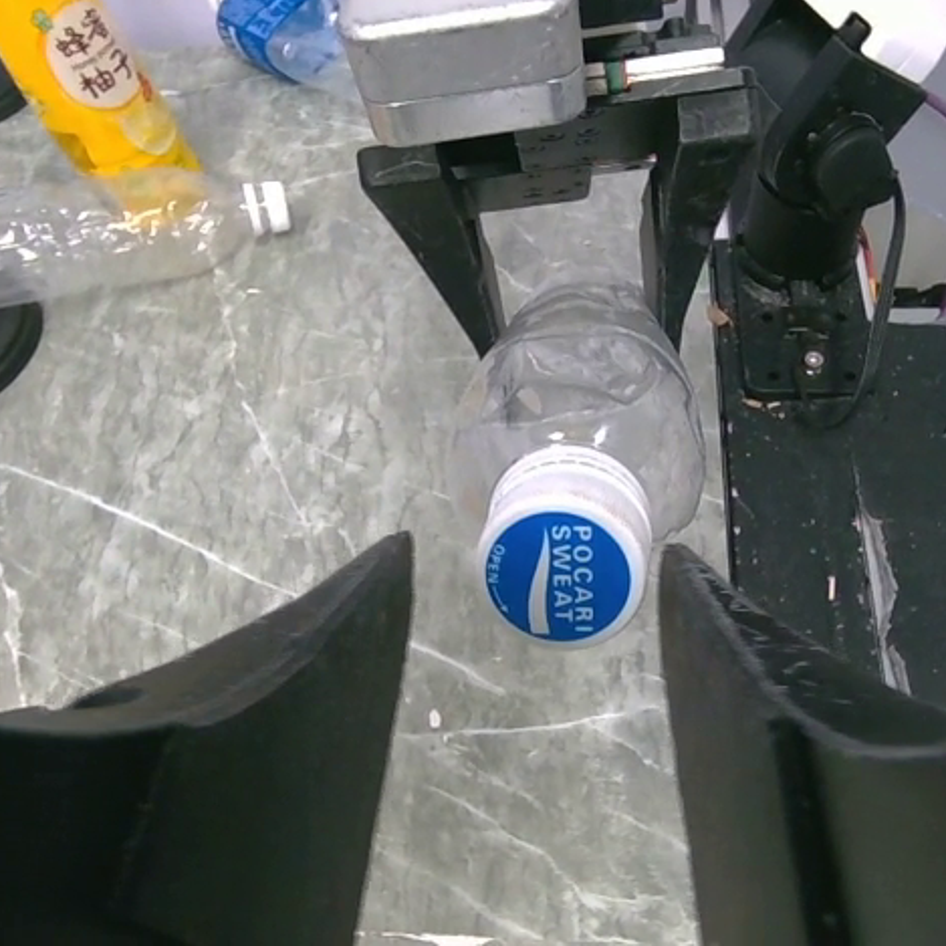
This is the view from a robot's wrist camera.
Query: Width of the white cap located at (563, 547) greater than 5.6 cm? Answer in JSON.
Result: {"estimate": false}
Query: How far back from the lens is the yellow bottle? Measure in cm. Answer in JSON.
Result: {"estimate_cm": 40.7}
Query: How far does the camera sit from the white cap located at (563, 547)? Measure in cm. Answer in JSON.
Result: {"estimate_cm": 13.0}
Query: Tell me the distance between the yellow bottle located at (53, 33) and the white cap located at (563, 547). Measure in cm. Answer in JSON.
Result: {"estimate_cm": 45.4}
